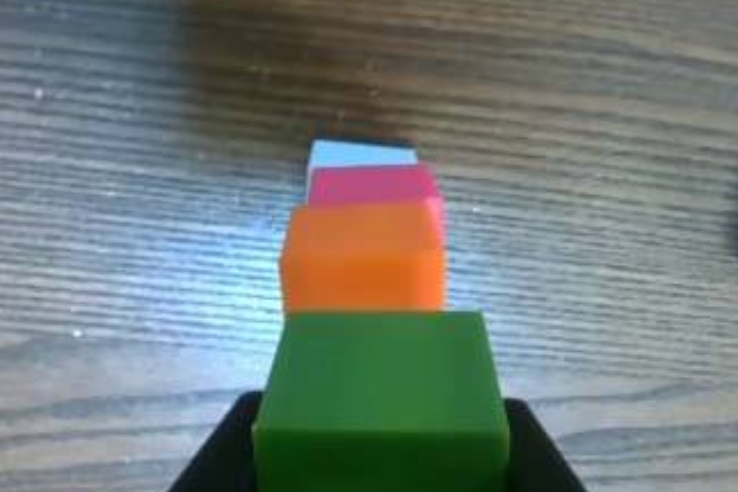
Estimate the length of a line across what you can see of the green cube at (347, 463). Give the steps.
True size ≈ 2.5 cm
Edges: (257, 463), (506, 463)
Size in pixels = 506 - 257 = 249 px
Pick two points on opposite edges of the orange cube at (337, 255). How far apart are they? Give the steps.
True size ≈ 2.7 cm
Edges: (281, 257), (443, 254)
Size in pixels = √((443 - 281)² + (257 - 254)²) = 162 px
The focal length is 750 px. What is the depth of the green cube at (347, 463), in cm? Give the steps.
Distance from the camera = focal length · true size / size in pixels = 750 · 2.5 / 249 = 7.5 cm
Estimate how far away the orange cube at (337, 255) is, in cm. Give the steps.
Distance from the camera = focal length · true size / size in pixels = 750 · 2.7 / 162 = 12.5 cm
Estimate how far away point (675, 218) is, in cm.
20.0
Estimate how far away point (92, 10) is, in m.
0.179
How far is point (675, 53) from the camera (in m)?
0.188
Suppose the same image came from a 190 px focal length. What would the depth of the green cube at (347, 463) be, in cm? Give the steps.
Distance from the camera = focal length · true size / size in pixels = 190 · 2.5 / 249 = 1.9 cm
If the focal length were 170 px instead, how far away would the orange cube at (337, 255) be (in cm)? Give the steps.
Distance from the camera = focal length · true size / size in pixels = 170 · 2.7 / 162 = 2.8 cm
